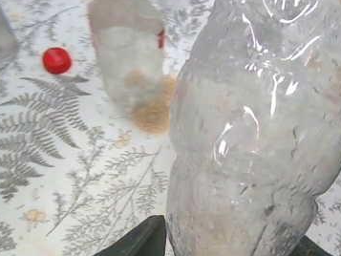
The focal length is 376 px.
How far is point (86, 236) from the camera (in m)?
0.337
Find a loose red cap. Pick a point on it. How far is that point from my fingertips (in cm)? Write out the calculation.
Where the fingertips would meet: pixel (220, 229), depth ≈ 14.9 cm
Loose red cap: pixel (55, 60), depth ≈ 40.1 cm
Ahead = object depth - fingertip depth = 40.1 - 14.9 = 25.2 cm
Right of the fingertips ≈ -18.0 cm
Down from the fingertips ≈ -15.1 cm
Distance = √(ahead² + right² + down²) = √(25.2² + (-18.0)² + (-15.1)²) = 34.5 cm
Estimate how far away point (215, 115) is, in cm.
8.3
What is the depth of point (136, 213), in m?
0.351
